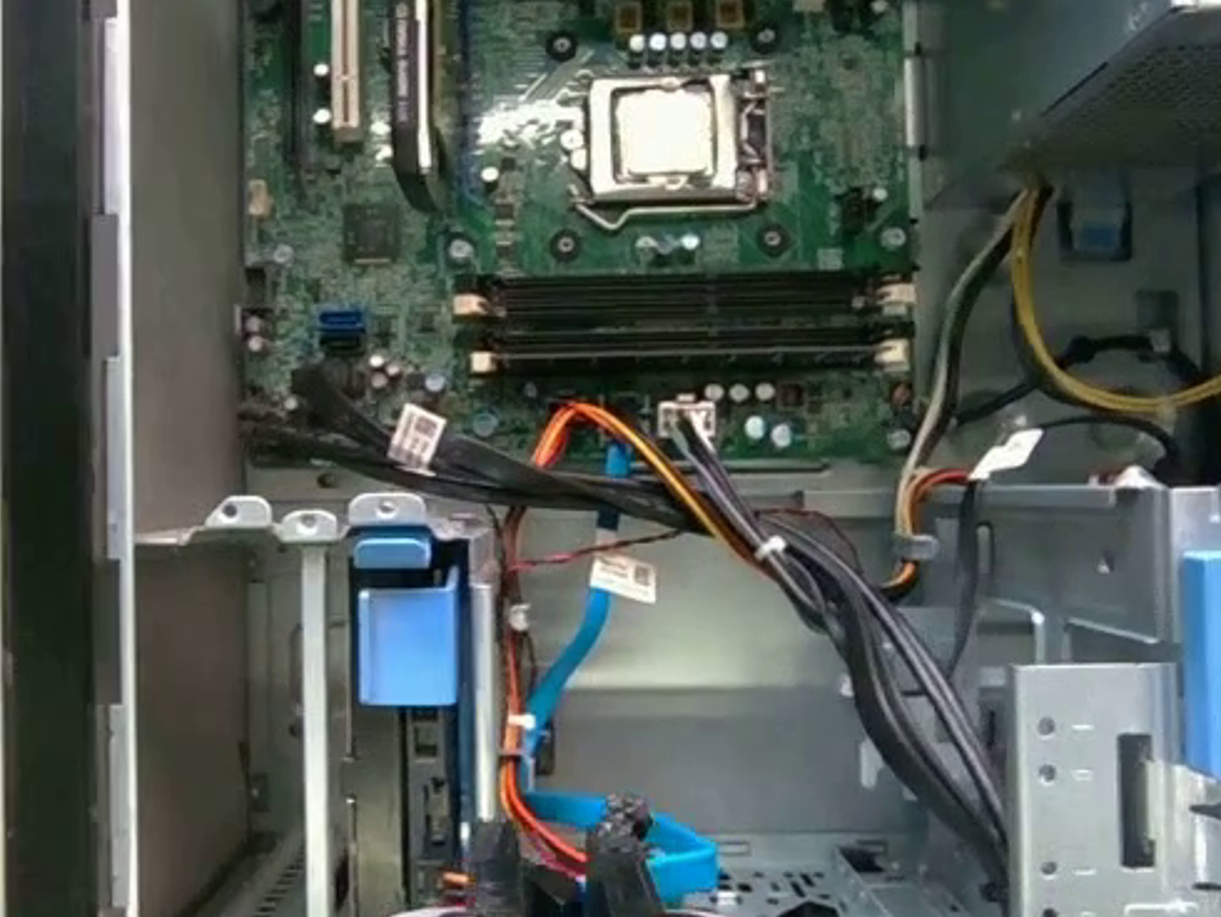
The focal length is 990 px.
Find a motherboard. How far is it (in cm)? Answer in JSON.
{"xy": [576, 113], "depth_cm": 36.2}
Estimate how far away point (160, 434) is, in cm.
28.1
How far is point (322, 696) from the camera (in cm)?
22.5
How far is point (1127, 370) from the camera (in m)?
0.358
